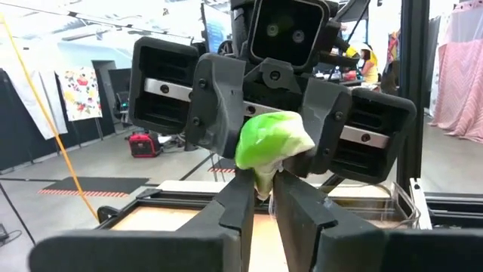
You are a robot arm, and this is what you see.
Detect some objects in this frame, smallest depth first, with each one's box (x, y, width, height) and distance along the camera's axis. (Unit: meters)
black floor mat: [38, 177, 111, 20], 3.285 m
pink curtain: [430, 1, 53, 143], 3.356 m
white cloth: [56, 67, 46, 55], 5.327 m

